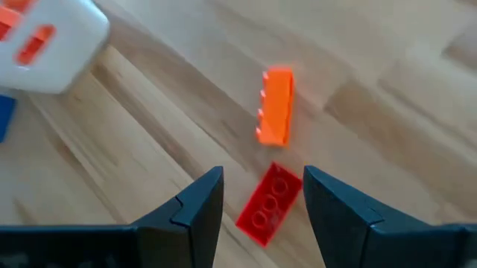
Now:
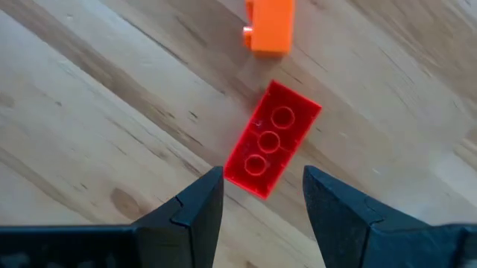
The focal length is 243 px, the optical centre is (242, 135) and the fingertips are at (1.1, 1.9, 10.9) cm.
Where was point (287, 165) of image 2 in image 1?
[281, 222]
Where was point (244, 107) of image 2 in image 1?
[258, 178]
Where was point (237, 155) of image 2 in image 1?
[247, 212]
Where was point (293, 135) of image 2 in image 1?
[286, 200]
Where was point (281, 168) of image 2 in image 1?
[277, 224]
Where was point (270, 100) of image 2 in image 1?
[269, 174]
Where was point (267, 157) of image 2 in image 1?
[267, 215]
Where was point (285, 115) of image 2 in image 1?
[282, 186]
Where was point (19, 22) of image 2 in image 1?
[130, 114]
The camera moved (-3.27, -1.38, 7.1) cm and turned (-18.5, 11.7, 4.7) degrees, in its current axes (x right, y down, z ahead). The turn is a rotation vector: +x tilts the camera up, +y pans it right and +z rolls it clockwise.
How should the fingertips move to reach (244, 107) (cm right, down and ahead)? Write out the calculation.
Same point in image 1: (258, 178)
Lens distortion: small
Corrected for the turn = (258, 178) rotated by (18.5, -11.7, -4.7) degrees = (208, 99)
Shift in x = 208 - 244 = -36 px
Pixels from centre = 208 - 242 = -34 px
Depth = (focal length * move right - pixels from centre * move ahead) / shift = (243 * (-3.27) - (-34) * 7.1) / (-36) = (-794.61 - (-241.4)) / (-36) = -553.21 / (-36) = 15.4 cm
Right of the camera = (x - centre x) * depth / focal length = (244 - 242) * 15.4 / 243 = 0.1 cm
Down from the camera = (y - centre y) * depth / focal length = (107 - 135) * 15.4 / 243 = -1.8 cm
From the fingertips = (right, down, depth) - fingertips = (0.1, -1.8, 15.4) - (1.1, 1.9, 10.9) = (-1.0, -3.7, 4.5) cm
Between the fingers? no
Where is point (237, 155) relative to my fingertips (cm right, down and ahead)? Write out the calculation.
Same point in image 1: (247, 212)
Lens distortion: small
Corrected for the turn = (247, 212) rotated by (18.5, -11.7, -4.7) degrees = (200, 133)
Shift in x = 200 - 237 = -37 px
Pixels from centre = 200 - 242 = -42 px
Depth = (focal length * move right - pixels from centre * move ahead) / shift = (243 * (-3.27) - (-42) * 7.1) / (-37) = (-794.61 - (-298.2)) / (-37) = -496.41 / (-37) = 13.4 cm
Right of the camera = (x - centre x) * depth / focal length = (237 - 242) * 13.4 / 243 = -0.3 cm
Down from the camera = (y - centre y) * depth / focal length = (155 - 135) * 13.4 / 243 = 1.1 cm
From the fingertips = (right, down, depth) - fingertips = (-0.3, 1.1, 13.4) - (1.1, 1.9, 10.9) = (-1.4, -0.8, 2.5) cm
Between the fingers? no
